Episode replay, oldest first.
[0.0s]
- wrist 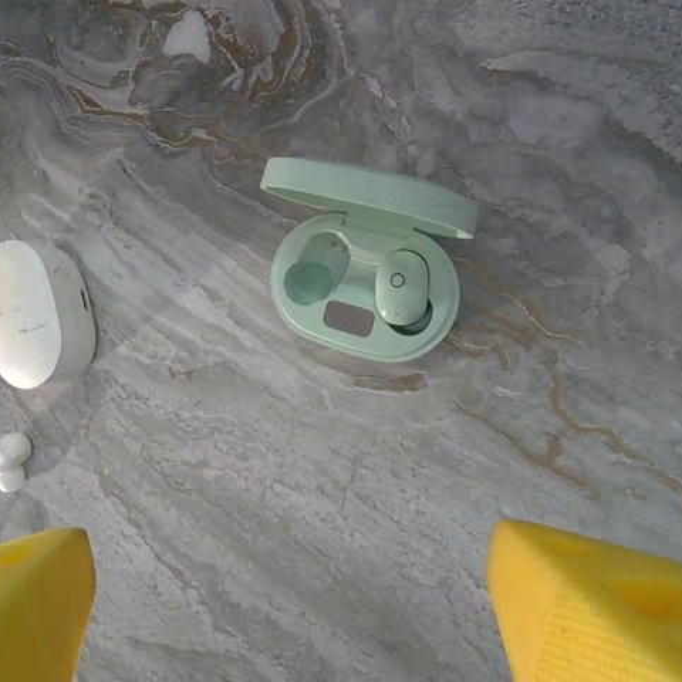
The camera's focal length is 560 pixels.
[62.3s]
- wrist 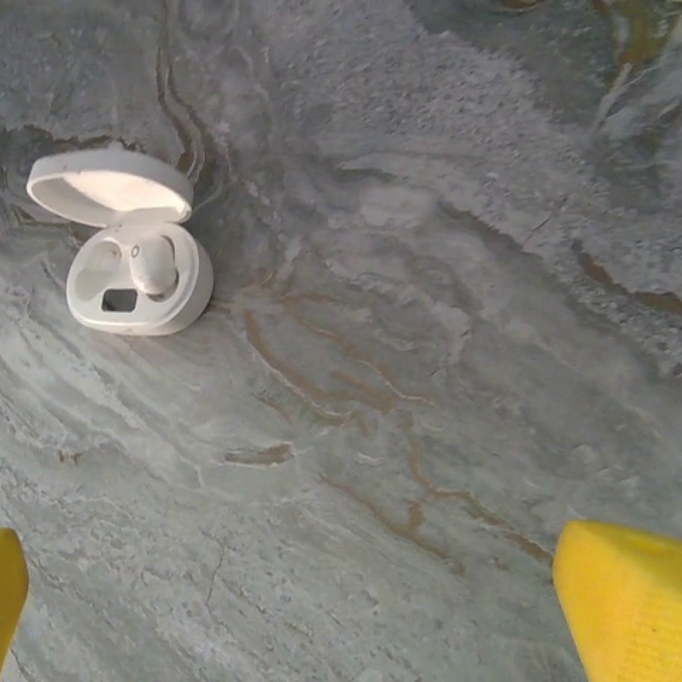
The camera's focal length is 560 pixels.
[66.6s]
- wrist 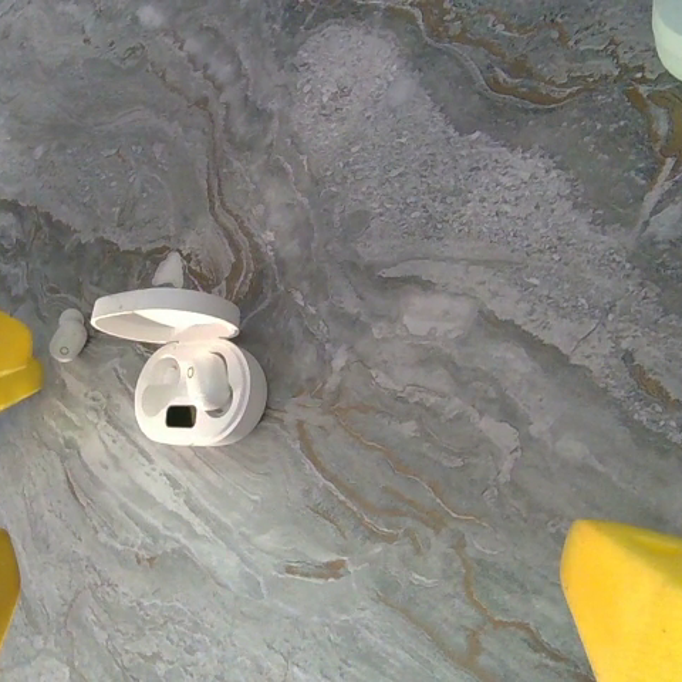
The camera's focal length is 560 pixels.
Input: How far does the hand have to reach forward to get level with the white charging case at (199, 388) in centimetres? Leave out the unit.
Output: 10
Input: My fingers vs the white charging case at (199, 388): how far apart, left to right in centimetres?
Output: left: 3
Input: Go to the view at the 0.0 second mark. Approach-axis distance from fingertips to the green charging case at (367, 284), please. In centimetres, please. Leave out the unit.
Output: 9
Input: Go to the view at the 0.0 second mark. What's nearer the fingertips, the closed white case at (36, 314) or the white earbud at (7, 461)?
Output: closed white case
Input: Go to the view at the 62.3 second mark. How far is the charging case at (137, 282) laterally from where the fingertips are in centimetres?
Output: left: 5
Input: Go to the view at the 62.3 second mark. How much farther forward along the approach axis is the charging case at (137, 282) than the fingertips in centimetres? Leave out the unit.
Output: 11
